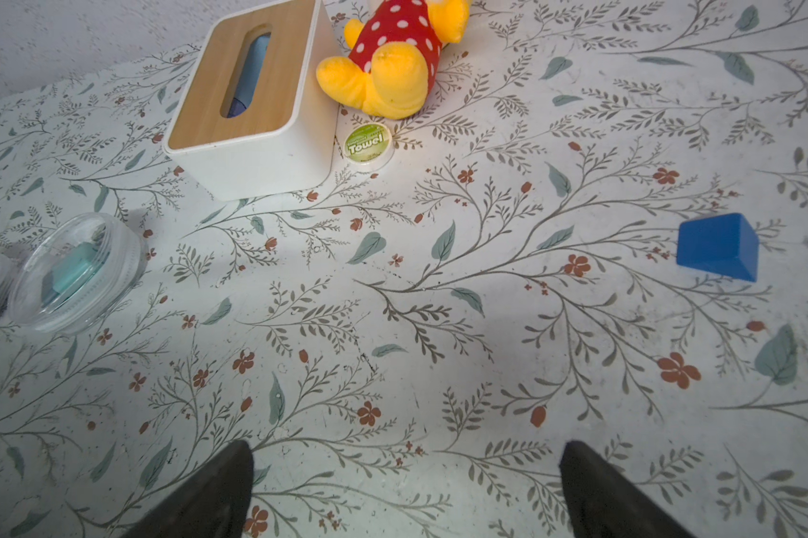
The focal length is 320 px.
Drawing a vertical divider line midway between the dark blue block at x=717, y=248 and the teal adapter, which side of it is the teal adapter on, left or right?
left
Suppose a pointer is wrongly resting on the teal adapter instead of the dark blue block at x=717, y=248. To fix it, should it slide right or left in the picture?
right
